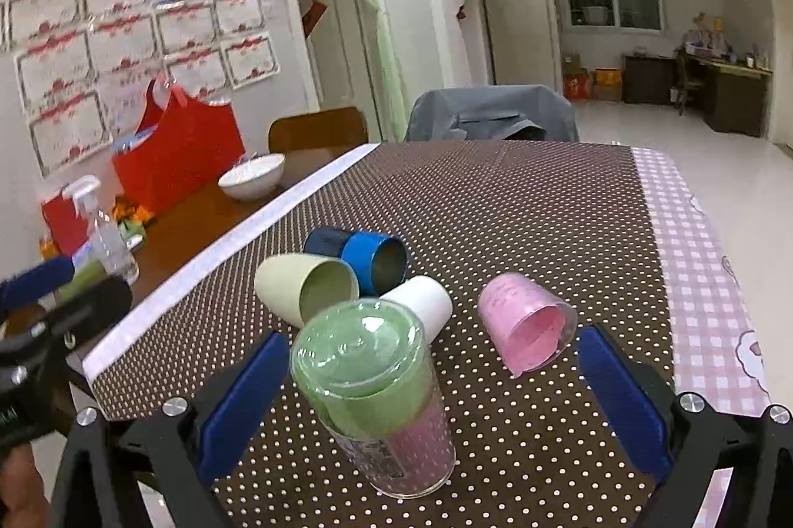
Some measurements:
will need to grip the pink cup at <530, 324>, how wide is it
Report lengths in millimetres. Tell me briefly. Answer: Width-wise, the pink cup at <530, 324> comes in at 59 millimetres.
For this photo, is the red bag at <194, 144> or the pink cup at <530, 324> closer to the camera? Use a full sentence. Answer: Looking at the red bag at <194, 144> and the pink cup at <530, 324>, what sits nearer the lens is the pink cup.
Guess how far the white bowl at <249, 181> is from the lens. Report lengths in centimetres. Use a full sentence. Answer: The white bowl at <249, 181> is at a depth of 69.3 centimetres.
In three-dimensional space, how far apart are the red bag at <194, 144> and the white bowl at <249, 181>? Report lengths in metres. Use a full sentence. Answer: The Euclidean distance from the red bag at <194, 144> to the white bowl at <249, 181> measures 0.384 metres.
